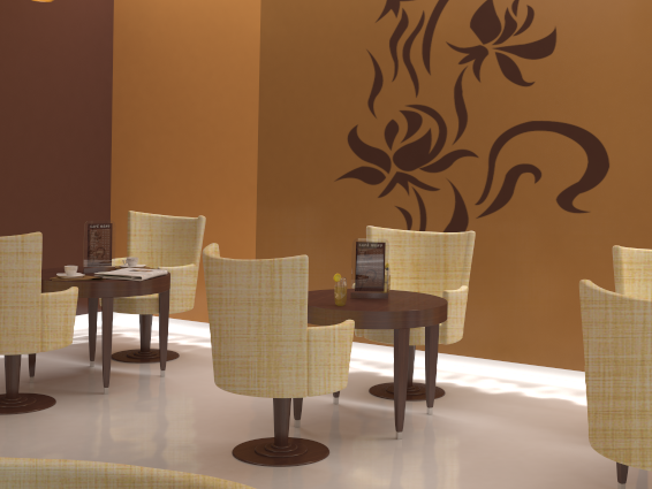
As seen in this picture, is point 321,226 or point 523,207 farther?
point 321,226

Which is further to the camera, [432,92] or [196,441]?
[432,92]

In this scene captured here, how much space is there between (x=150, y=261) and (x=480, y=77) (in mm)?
2786

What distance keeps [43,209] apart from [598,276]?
4.31m

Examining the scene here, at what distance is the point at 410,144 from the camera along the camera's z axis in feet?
23.6

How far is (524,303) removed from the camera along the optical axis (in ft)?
22.3

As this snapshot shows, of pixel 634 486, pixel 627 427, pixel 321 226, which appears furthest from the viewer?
pixel 321 226

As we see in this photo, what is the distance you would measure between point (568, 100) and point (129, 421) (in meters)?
3.37

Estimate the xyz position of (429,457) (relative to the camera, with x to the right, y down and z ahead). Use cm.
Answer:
(51, 105, 506)

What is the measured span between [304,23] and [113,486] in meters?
6.32

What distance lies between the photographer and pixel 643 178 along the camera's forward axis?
6.32m

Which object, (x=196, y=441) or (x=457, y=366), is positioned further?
(x=457, y=366)

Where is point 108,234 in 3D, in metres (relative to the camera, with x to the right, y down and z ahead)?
(-1.39, -0.07, 6.67)

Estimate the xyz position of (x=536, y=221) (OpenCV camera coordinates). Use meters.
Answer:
(1.40, -0.15, 6.73)

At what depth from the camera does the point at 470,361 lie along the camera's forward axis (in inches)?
282

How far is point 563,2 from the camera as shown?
21.4 ft

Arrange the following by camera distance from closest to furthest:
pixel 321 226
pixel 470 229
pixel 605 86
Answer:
1. pixel 605 86
2. pixel 470 229
3. pixel 321 226

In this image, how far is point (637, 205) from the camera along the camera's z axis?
6.35m

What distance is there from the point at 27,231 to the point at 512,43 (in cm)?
396

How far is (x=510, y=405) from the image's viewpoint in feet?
20.1

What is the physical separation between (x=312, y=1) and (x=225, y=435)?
3.55 meters

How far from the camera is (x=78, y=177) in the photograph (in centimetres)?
843

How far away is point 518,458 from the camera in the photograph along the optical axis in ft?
16.6
